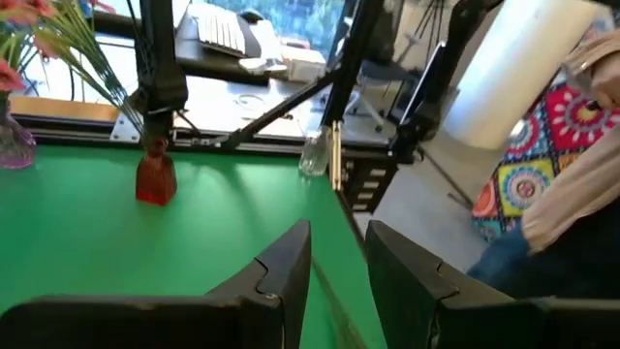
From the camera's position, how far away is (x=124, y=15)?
78.4 cm

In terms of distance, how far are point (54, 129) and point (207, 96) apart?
355 millimetres

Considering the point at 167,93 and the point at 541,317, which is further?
the point at 167,93

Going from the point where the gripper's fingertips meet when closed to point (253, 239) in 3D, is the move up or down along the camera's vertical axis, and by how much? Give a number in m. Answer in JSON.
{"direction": "down", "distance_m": 0.087}

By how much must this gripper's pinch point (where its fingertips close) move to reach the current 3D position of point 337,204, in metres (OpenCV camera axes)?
(0.042, 0.037, 0.555)

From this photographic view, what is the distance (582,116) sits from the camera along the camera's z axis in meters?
1.459

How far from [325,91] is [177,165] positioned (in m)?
0.357

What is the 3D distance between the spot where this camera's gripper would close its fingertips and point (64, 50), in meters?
0.405

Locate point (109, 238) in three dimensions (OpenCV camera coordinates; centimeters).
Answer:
(-30.1, 9.1, 46.1)

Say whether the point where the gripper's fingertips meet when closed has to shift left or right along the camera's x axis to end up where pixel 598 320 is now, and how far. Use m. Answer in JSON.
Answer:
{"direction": "right", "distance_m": 0.022}

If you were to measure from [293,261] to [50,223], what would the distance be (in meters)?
0.541

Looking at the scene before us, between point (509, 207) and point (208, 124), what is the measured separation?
1.767 meters

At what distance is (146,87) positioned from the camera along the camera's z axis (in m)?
0.550

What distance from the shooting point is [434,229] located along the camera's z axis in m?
2.034

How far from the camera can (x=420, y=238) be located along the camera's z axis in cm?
193.5

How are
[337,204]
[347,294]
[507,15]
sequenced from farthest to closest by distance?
[507,15] → [337,204] → [347,294]

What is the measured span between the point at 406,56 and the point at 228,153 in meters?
2.771

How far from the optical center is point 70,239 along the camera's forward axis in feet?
1.453

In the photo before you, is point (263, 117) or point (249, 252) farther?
point (263, 117)

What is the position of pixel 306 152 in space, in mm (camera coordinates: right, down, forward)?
(-14, -56, 705)

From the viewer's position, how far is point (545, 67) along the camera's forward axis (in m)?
2.682

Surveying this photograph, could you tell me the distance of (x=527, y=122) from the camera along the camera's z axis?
171.6 centimetres

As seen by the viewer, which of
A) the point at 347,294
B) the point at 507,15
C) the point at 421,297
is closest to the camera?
the point at 421,297

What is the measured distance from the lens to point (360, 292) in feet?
1.668

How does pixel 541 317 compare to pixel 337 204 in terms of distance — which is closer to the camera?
pixel 541 317

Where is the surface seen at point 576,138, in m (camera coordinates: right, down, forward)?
(1.254, -0.187, 1.473)

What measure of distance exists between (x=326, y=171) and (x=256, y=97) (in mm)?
352
